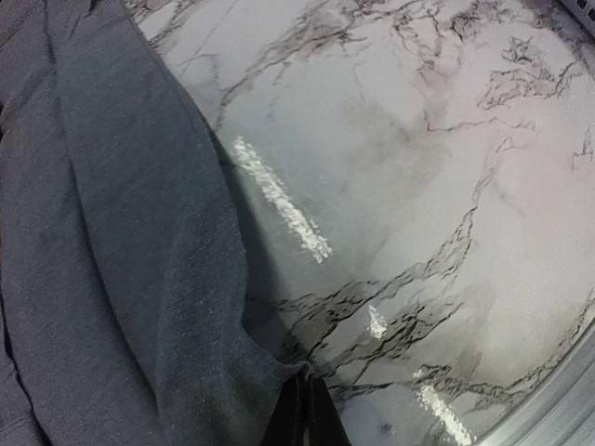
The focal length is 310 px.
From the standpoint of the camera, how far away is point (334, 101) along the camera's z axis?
135 mm

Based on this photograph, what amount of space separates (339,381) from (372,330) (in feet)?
0.08

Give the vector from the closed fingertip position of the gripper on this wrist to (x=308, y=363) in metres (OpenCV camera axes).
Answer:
(0.001, 0.002, 0.027)

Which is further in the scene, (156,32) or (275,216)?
(156,32)

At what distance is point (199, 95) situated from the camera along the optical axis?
0.14 metres

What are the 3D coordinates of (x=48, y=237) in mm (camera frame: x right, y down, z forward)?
(-147, 5, 140)

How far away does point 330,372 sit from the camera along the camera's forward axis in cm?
11.9

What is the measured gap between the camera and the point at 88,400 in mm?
122

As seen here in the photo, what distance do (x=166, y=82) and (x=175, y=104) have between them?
1.9cm

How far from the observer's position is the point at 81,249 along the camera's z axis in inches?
5.38

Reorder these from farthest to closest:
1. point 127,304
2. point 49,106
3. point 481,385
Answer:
point 49,106
point 127,304
point 481,385

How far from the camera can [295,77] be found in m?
0.14

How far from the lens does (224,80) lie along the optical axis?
0.14 m

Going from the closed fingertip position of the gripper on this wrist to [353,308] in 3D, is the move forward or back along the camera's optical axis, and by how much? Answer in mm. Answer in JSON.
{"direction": "forward", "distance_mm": 28}

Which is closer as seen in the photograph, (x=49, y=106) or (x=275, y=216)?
(x=275, y=216)

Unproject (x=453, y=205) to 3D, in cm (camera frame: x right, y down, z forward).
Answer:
(6.3, -1.0, 12.2)

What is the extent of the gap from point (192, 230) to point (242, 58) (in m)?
0.09

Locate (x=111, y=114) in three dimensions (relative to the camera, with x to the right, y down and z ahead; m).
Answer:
(-0.109, -0.065, 0.147)

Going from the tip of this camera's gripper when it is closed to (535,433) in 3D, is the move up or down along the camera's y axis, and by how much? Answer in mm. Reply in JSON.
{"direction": "down", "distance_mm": 47}

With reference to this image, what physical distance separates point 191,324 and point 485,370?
0.420ft

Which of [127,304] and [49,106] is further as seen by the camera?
[49,106]

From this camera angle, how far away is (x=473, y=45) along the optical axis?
131mm

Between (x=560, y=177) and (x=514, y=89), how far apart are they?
0.165 ft

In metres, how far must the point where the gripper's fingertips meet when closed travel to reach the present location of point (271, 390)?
0.03

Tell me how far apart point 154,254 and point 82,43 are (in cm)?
17.7

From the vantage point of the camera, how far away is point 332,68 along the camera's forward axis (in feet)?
0.45

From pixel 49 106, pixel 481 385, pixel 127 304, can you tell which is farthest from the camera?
pixel 49 106
